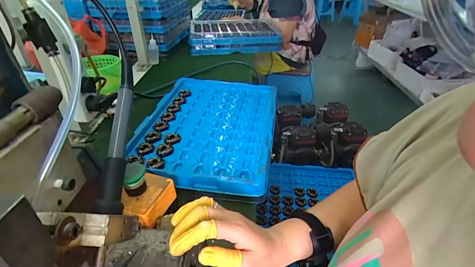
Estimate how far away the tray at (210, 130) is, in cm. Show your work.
Edge pixels: (127, 143), (272, 142)
Actual size: about 31.2 cm
Apparent size = sqrt((272 - 127)^2 + (143 - 142)^2) = 145 px
Focal length: about 270 px
Distance from the camera = focal length * actual size / apparent size = 270 * 31.2 / 145 = 58.1 cm
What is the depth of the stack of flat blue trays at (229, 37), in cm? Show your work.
Edge pixels: (188, 39), (281, 38)
Actual size: about 41.7 cm
Apparent size = sqrt((281 - 188)^2 + (39 - 38)^2) = 93 px
Distance from the camera = focal length * actual size / apparent size = 270 * 41.7 / 93 = 121.1 cm
